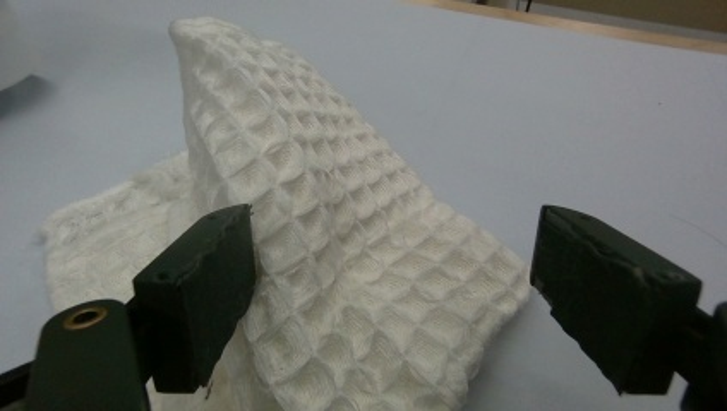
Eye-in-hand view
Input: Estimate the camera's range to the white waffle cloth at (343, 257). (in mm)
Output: 113
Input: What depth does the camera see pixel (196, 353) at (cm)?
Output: 6.5
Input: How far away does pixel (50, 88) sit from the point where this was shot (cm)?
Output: 23.9
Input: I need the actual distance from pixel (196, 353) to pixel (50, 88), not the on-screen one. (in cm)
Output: 26.5
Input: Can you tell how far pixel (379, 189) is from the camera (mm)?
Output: 147
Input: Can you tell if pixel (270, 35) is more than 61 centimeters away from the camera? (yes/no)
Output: No
